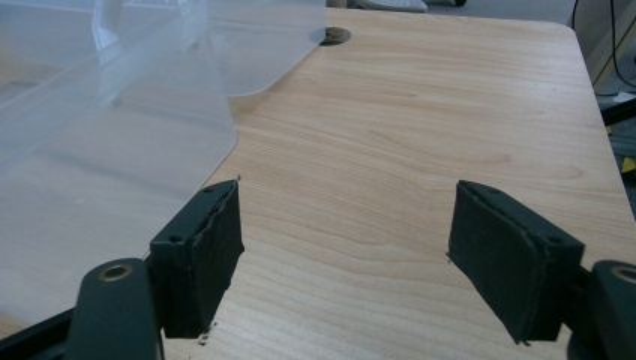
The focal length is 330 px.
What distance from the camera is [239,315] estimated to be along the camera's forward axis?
16.2cm

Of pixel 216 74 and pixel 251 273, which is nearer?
pixel 251 273

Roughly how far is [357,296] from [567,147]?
186mm

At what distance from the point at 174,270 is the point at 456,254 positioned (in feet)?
0.25

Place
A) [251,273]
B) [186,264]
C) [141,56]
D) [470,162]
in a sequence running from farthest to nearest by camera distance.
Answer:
[470,162] > [251,273] > [141,56] > [186,264]

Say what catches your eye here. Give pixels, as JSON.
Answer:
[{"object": "box wall", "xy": [105, 135]}]

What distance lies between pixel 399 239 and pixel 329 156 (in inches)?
3.21

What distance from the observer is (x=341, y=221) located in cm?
19.7

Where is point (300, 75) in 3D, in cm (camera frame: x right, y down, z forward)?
(-1.6, -10.2, 32.1)

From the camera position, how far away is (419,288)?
16.5 centimetres

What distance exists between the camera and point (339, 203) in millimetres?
207

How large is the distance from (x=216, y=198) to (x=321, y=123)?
0.19m

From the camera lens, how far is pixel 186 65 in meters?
0.18

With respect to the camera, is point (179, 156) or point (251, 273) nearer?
point (251, 273)

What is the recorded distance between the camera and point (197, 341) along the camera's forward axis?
155mm

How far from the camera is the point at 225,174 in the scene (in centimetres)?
23.3

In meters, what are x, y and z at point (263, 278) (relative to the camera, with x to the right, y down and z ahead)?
(-0.029, 0.053, 0.175)

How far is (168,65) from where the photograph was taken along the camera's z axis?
0.565ft
